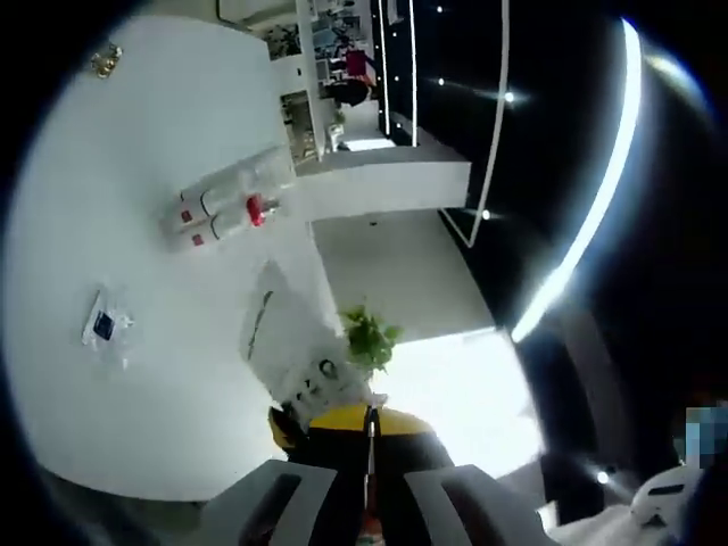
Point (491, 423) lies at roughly 2.11 metres from the camera.
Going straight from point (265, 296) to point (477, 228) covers 3.10 metres.
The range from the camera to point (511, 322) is 2.76 metres.
